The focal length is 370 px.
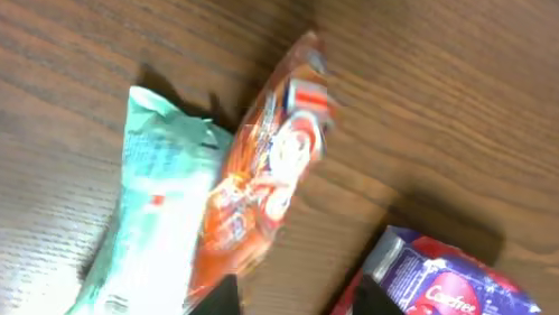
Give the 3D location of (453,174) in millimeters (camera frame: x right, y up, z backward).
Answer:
(126, -12, -259)

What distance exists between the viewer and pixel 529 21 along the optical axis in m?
0.247

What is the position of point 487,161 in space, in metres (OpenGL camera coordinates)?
(0.156, -0.003, -0.266)

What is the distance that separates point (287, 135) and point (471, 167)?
0.607ft

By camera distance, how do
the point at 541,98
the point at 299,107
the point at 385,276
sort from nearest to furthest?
the point at 299,107 < the point at 385,276 < the point at 541,98

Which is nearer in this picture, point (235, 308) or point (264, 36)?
point (235, 308)

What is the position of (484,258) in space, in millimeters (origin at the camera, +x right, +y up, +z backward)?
(168, -83, -289)

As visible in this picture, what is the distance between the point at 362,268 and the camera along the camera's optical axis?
0.247 metres

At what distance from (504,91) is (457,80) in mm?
44

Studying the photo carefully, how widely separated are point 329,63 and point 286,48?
2.8 centimetres

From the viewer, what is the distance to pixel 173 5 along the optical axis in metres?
0.183

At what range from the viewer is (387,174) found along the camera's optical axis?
24.2 cm

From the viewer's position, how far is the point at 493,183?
0.892 ft

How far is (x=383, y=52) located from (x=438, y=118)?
0.206 ft

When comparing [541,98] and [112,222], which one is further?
[541,98]

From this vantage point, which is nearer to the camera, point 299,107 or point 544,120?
point 299,107

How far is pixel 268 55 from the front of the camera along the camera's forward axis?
202 mm

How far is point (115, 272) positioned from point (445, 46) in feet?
0.756

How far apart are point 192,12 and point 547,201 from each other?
31.1cm

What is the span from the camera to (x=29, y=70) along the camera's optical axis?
0.173 m

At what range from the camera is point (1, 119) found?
6.85 inches

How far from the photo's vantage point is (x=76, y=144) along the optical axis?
0.608 ft

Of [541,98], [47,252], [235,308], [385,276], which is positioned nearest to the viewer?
[235,308]
